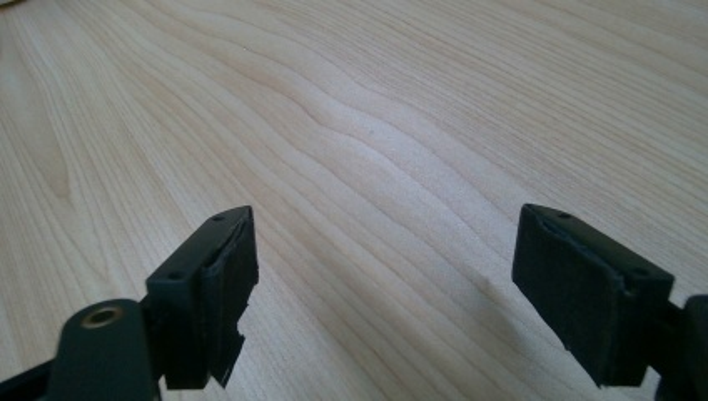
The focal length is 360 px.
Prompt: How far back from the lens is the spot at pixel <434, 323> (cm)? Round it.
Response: 12 cm

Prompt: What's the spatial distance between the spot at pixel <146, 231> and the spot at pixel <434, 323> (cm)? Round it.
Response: 12 cm

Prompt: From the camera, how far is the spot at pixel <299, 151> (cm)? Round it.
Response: 16 cm

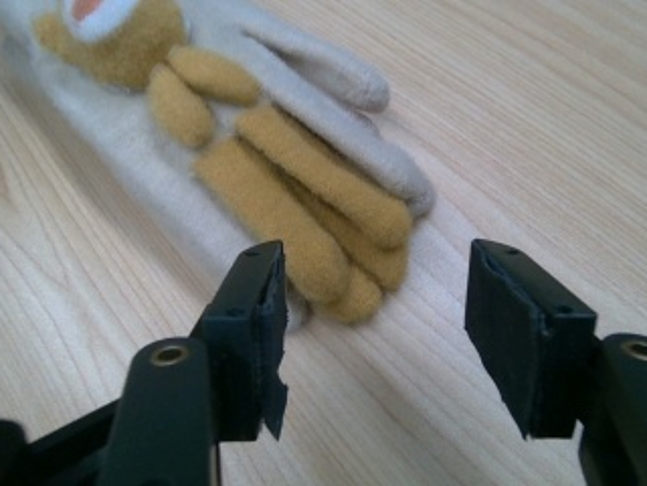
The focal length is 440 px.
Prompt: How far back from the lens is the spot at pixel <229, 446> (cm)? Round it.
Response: 14 cm

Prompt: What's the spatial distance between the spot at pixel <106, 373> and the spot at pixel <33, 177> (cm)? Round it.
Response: 9 cm

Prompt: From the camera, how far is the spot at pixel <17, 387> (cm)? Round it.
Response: 15 cm

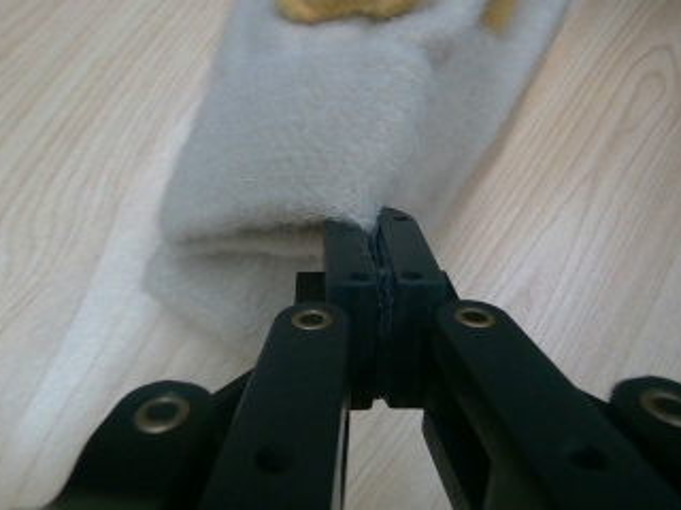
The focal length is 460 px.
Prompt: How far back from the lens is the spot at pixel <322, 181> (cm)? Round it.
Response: 11 cm

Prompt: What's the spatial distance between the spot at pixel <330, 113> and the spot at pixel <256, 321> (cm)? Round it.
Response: 7 cm

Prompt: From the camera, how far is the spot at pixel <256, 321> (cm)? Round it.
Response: 14 cm

